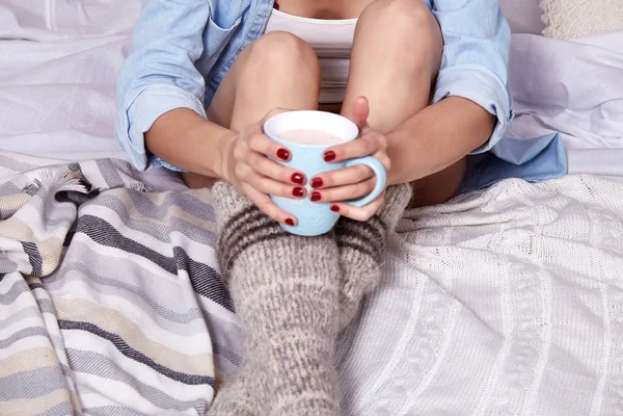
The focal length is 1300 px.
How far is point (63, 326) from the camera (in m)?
1.367
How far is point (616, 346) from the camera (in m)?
1.419
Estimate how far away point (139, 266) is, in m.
1.457
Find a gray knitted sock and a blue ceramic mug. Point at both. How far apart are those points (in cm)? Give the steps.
Gray knitted sock: pixel (366, 250), depth ≈ 135.7 cm
Blue ceramic mug: pixel (318, 165), depth ≈ 120.4 cm
Difference in the image plane ≈ 9.7 cm
Depth difference = 135.7 − 120.4 = 15.3 cm
Total distance = √(difference in the image plane² + depth difference²) = √(9.7² + 15.3²) = 18.1 cm
